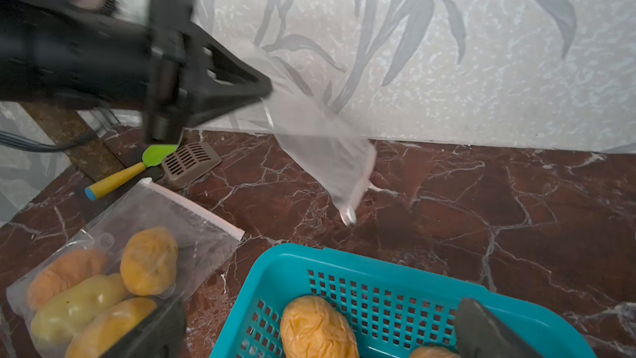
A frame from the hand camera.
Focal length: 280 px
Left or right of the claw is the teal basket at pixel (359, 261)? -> right
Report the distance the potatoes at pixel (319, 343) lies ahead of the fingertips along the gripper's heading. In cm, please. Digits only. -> 8.7
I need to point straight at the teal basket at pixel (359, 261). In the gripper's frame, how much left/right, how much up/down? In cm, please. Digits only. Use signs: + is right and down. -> 3.7, 10.9
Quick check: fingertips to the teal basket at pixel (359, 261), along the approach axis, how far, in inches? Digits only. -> 4.9
